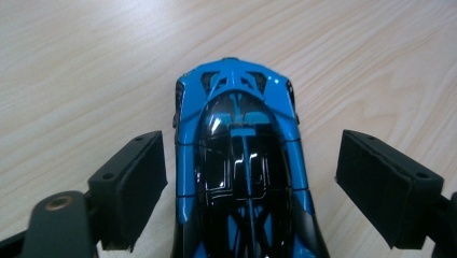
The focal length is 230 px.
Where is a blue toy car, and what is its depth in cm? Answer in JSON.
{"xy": [246, 217], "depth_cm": 8.6}
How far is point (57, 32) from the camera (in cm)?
16.8
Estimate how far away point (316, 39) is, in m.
0.186
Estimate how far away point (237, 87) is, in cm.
12.1
